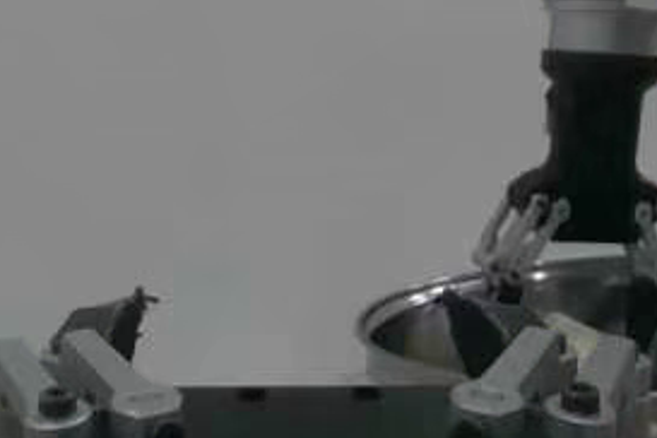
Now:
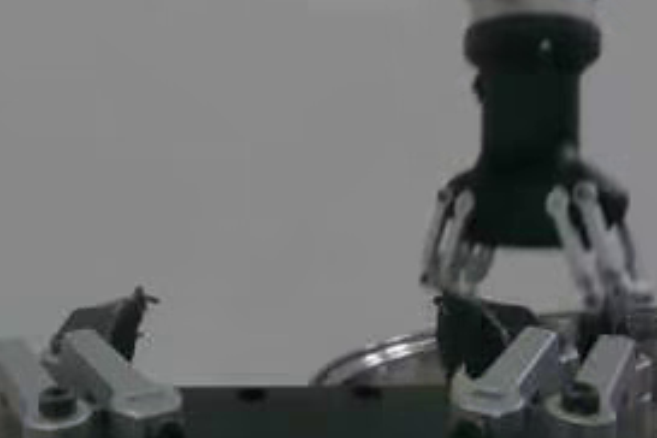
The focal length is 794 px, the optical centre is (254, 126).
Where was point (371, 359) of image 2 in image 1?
[417, 299]
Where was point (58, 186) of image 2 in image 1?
[106, 131]
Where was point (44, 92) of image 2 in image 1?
[90, 39]
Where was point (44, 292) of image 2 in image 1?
[93, 233]
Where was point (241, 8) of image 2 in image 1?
out of view
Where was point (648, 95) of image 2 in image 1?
out of view
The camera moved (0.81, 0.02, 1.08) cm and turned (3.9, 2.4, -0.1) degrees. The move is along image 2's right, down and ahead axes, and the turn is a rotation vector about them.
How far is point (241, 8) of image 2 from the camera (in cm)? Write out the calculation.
Same point in image 1: out of view, so can't triangulate
Depth by eye ≈ 72.4 cm
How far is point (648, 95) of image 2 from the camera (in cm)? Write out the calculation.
Same point in image 1: out of view, so can't triangulate
Depth by eye ≈ 78.4 cm
